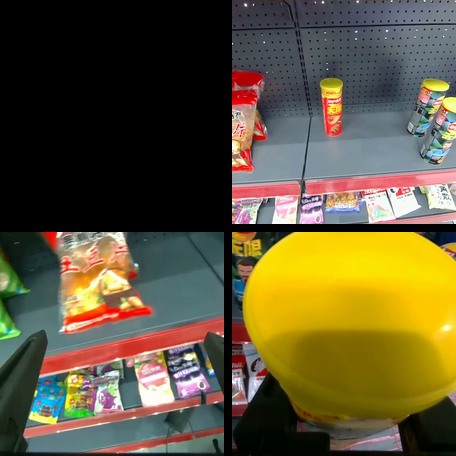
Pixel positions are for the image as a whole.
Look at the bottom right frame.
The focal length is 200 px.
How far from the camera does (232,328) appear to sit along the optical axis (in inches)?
13.70

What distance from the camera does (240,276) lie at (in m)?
0.296

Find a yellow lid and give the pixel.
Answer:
(364, 319)

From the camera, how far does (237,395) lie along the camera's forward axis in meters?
0.654

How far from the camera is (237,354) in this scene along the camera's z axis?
0.705 metres

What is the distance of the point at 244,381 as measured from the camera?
0.675m

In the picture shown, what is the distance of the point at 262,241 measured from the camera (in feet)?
0.893

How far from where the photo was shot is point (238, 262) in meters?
0.280

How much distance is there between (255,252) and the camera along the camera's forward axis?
0.277 m
